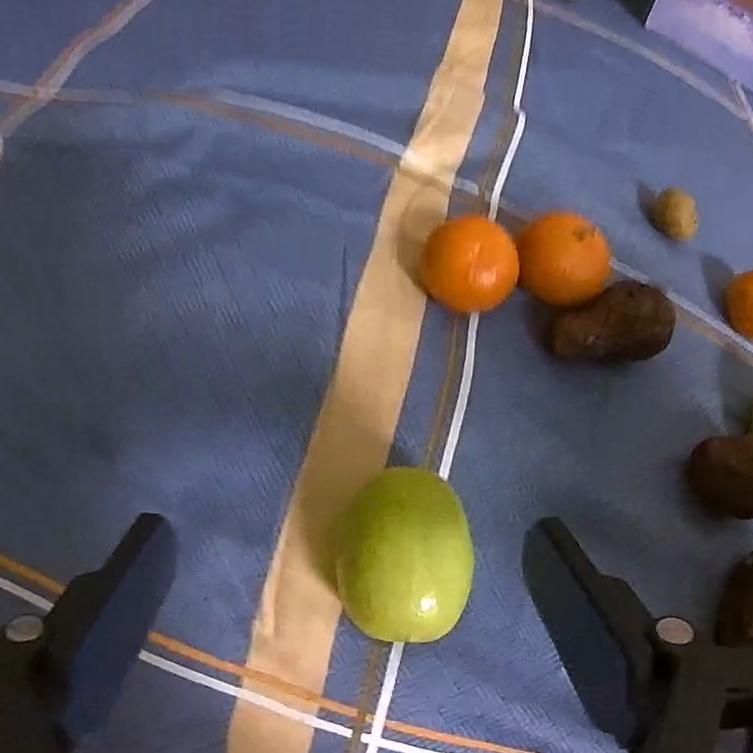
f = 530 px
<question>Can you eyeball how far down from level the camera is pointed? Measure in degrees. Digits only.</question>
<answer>67</answer>
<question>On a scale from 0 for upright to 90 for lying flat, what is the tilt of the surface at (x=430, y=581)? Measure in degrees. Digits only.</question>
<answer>77</answer>
